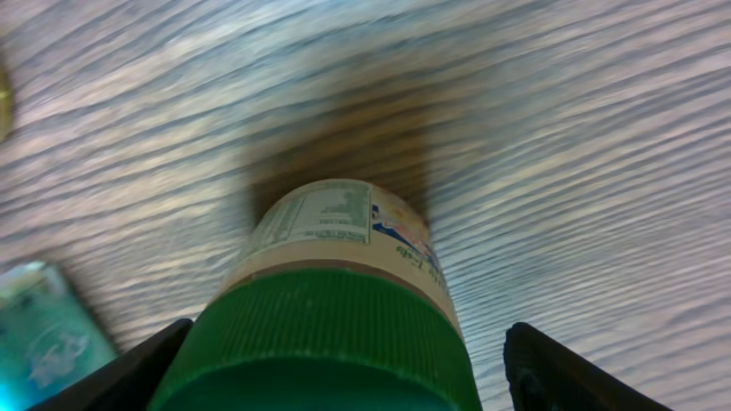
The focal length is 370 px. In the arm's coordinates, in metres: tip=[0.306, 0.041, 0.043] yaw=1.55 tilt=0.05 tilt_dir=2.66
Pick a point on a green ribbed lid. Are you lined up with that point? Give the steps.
Green ribbed lid: pixel (318, 338)
Where the gripper would land: (359, 244)
Offset right in the picture ≈ -0.008 m
Offset up in the picture ≈ 0.021 m (measured in the arm's xy plane; from this camera angle, the point appears below the landing spot)
Picture right, in the arm's axes = (cos(yaw), sin(yaw)) = (cos(1.55), sin(1.55)) = (0.021, 1.000)
Picture up, in the arm's axes = (-sin(yaw), cos(yaw)) = (-1.000, 0.021)
Move = offset right × picture right + offset up × picture up = -0.008 × (0.021, 1.000) + 0.021 × (-1.000, 0.021) = (-0.021, -0.008) m
New position = tip + move = (0.306, 0.041) + (-0.021, -0.008) = (0.285, 0.033) m
Length of the move = √((-0.021)² + (-0.008)²) = 0.022 m
Lined up (within 0.02 m)? 0.022 ≥ 0.02, so no
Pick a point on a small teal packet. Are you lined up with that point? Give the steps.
Small teal packet: pixel (57, 348)
Where the gripper would land: (359, 244)
Offset right in the picture ≈ -0.113 m
Offset up in the picture ≈ -0.034 m
Picture right, in the arm's axes = (cos(yaw), sin(yaw)) = (cos(1.55), sin(1.55)) = (0.021, 1.000)
Picture up, in the arm's axes = (-sin(yaw), cos(yaw)) = (-1.000, 0.021)
Move = offset right × picture right + offset up × picture up = -0.113 × (0.021, 1.000) + (-0.034) × (-1.000, 0.021) = (0.032, -0.114) m
New position = tip + move = (0.306, 0.041) + (0.032, -0.114) = (0.338, -0.073) m
Length of the move = √(0.032² + (-0.114)²) = 0.118 m
Lined up (within 0.02 m)? 0.118 ≥ 0.02, so no
